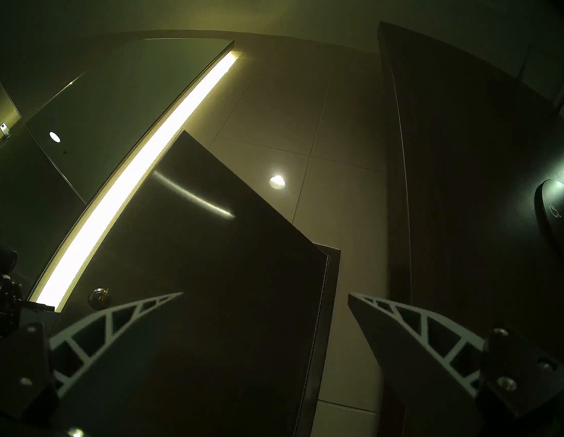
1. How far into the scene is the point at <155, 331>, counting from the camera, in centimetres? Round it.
Close to 8 centimetres.
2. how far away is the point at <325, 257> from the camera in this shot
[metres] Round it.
0.55 metres from the camera.
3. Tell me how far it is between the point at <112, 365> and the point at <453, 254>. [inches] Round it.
15 inches
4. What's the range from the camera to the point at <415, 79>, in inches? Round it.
Somewhere near 23 inches.
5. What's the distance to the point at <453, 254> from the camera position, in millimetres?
It's roughly 319 millimetres from the lens.
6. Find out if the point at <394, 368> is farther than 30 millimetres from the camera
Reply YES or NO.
YES
